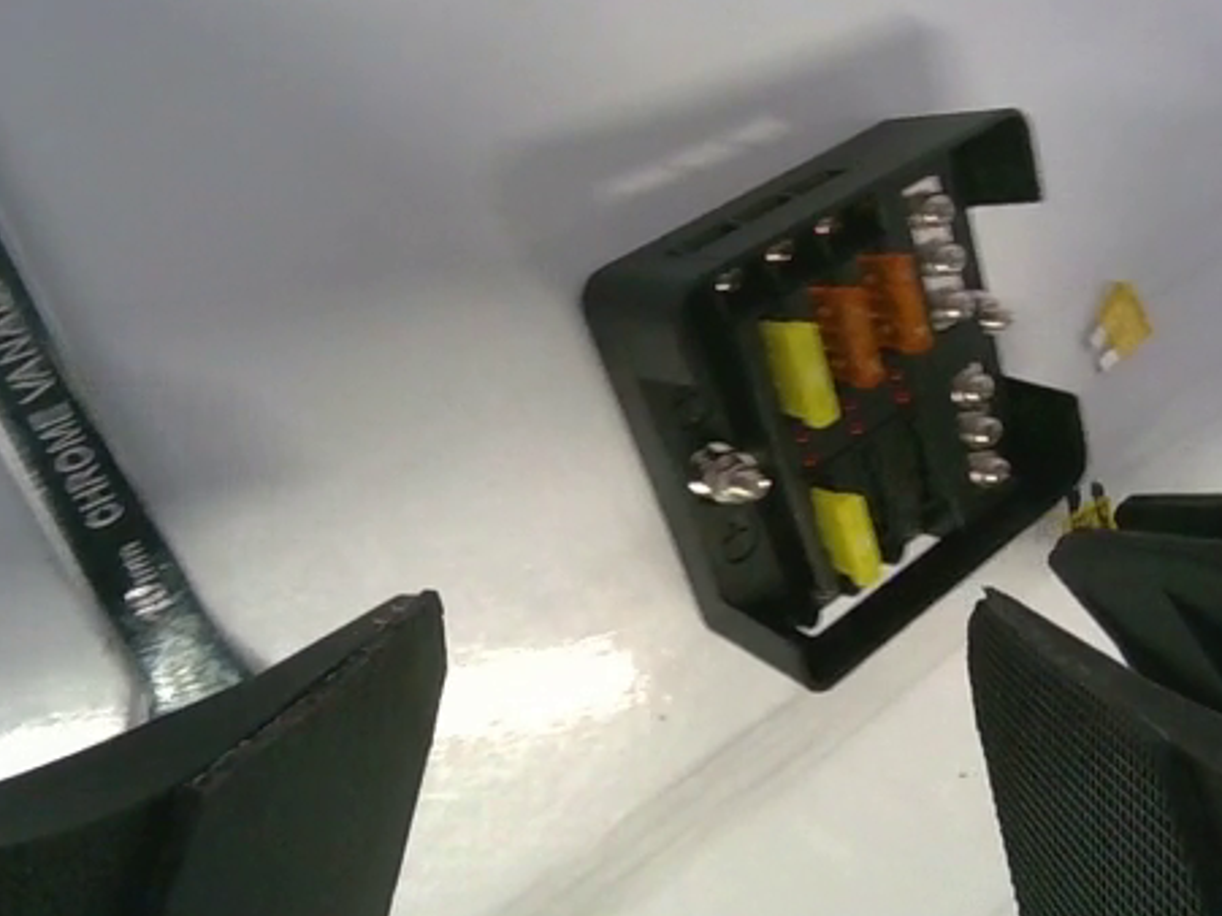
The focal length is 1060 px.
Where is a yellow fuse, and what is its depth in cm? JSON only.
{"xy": [792, 340], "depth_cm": 18.0}
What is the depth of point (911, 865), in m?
0.285
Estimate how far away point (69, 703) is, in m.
0.158
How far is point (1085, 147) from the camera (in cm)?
26.1
